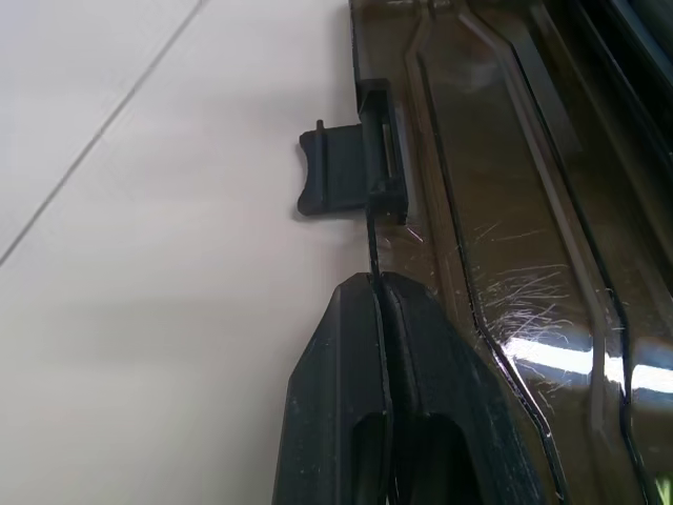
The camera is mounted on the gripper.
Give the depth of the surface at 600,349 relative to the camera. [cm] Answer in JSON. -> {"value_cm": 9.0}
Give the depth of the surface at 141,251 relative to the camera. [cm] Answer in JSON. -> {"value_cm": 11.5}
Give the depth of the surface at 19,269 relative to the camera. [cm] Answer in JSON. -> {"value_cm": 11.5}
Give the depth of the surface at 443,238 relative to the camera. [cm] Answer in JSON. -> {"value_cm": 10.8}
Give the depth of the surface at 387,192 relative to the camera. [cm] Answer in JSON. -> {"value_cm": 10.8}
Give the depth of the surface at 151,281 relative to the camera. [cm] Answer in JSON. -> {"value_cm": 11.0}
